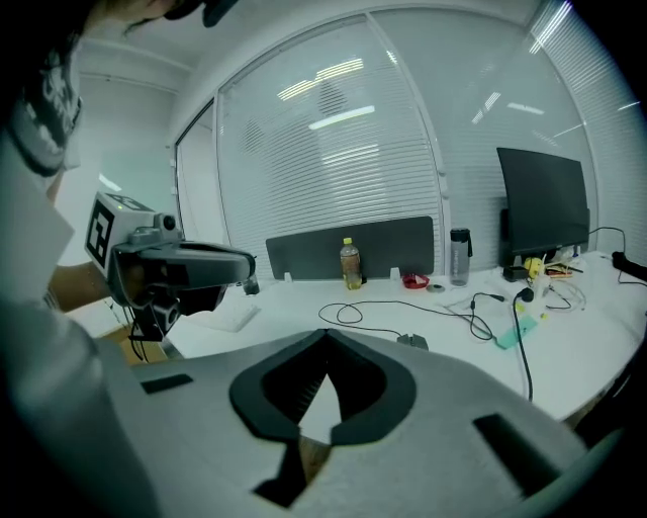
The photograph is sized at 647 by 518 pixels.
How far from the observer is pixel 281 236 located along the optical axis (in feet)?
2.565

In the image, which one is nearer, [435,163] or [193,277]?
[193,277]

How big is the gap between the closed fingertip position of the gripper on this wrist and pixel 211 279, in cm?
9.1

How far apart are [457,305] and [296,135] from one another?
0.975 m

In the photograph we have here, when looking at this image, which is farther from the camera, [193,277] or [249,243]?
[249,243]

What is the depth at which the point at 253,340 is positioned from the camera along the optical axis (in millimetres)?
382

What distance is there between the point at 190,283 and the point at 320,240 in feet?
2.027

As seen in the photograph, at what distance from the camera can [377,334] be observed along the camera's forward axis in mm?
345

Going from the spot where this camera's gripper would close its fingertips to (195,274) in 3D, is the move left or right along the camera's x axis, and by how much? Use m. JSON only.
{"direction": "left", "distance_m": 0.097}

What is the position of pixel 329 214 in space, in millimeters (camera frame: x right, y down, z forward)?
(20, -183, 697)

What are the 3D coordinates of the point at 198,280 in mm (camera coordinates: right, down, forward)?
(-102, 22, 102)

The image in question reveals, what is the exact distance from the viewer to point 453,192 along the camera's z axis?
0.478 m

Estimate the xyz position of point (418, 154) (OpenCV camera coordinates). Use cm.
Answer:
(37.9, -40.6, 49.8)

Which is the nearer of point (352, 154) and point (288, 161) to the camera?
point (352, 154)

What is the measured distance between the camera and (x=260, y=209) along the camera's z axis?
837mm

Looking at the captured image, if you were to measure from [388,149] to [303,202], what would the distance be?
0.457 m

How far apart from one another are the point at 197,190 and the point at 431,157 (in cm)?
248.6

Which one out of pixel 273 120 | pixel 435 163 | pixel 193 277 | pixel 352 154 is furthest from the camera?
pixel 273 120

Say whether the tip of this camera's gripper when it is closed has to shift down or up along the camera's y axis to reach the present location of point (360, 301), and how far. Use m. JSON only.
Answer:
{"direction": "down", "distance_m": 0.115}

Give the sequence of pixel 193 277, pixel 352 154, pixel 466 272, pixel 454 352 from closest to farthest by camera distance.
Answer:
pixel 193 277, pixel 454 352, pixel 466 272, pixel 352 154

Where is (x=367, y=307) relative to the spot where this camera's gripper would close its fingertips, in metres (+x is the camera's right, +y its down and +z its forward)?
(0.147, 0.120, 0.367)

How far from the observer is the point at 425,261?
558 mm

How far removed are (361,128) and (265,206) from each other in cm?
63.4

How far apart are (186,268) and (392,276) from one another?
65.8cm

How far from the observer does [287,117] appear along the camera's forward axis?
0.651m

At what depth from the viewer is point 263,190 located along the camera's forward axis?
0.802 m

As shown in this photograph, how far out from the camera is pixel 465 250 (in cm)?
41.3
